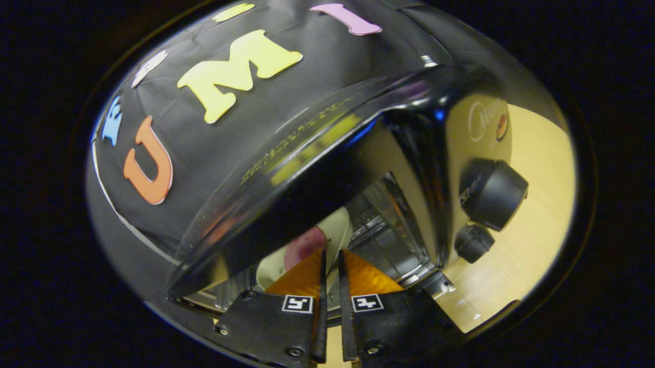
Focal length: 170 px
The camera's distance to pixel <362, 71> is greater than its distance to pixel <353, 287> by 31.6 cm.
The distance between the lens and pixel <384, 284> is 8.1 cm.
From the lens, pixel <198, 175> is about 37.1 cm away.
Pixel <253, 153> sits 41.0 cm from the camera.
